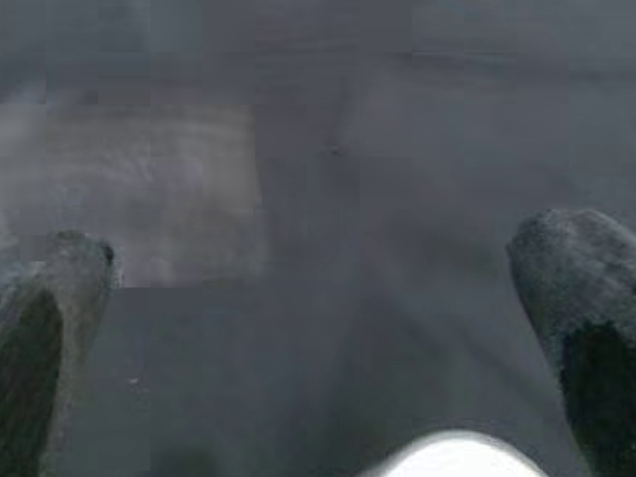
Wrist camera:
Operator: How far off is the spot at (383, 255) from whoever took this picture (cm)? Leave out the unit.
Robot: 26.6
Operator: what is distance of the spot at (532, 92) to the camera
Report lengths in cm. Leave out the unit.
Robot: 36.3
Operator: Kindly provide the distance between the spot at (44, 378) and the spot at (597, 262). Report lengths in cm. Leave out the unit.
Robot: 6.7
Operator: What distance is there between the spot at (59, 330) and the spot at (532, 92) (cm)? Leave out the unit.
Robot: 33.1
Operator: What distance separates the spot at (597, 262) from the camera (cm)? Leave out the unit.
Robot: 8.3
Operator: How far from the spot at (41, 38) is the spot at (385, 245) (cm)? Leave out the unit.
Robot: 16.4
